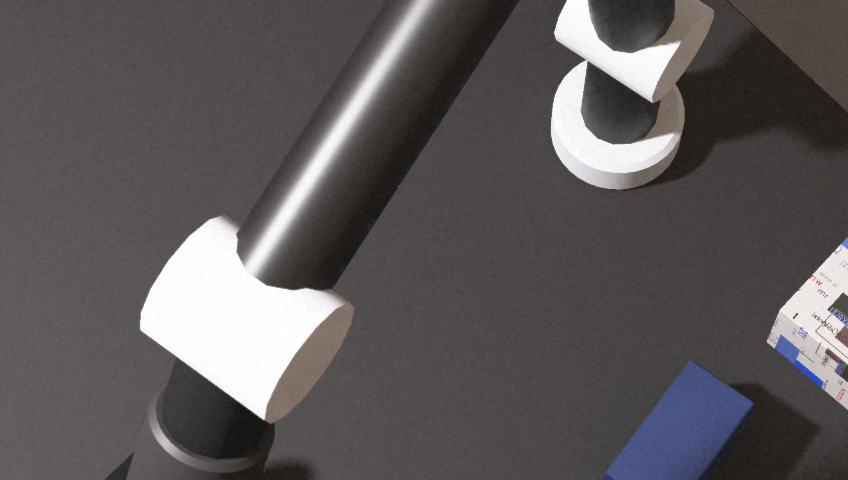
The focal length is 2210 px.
Operator: The surface at (596, 26) — depth?
Robot: 1.3m
Operator: How far is the surface at (361, 158) to the surface at (605, 88)?
Robot: 0.4m
Operator: From this vantage point, how far off is the surface at (387, 172)?
Robot: 1.0m
Operator: What's the distance from my viewpoint to the surface at (577, 157)?
Robot: 1.4m
